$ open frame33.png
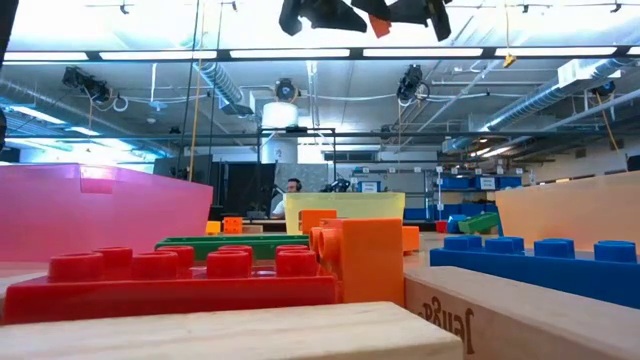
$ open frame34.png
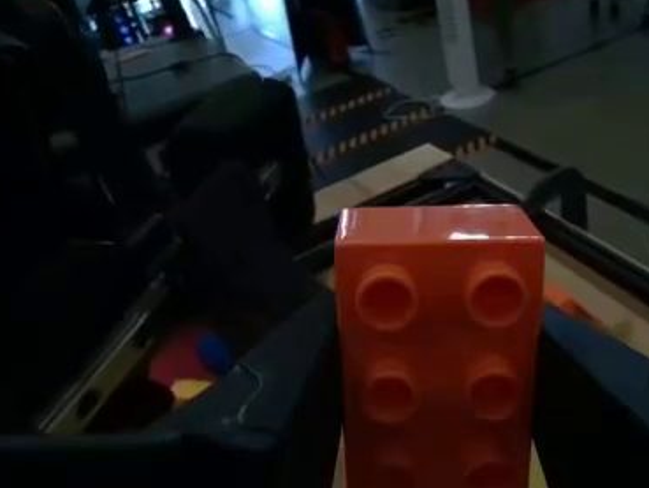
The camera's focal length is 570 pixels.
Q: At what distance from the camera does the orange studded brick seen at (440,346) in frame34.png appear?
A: approximately 8.8 cm
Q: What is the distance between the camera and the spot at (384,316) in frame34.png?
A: approximately 8.8 cm
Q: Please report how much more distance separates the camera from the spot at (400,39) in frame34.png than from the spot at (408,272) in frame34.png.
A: approximately 416.4 cm
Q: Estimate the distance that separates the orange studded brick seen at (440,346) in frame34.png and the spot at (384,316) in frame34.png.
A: approximately 1.0 cm
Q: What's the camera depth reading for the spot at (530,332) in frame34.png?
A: approximately 8.5 cm
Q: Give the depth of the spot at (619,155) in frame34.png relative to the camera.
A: approximately 223.5 cm
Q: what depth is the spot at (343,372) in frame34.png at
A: approximately 9.3 cm
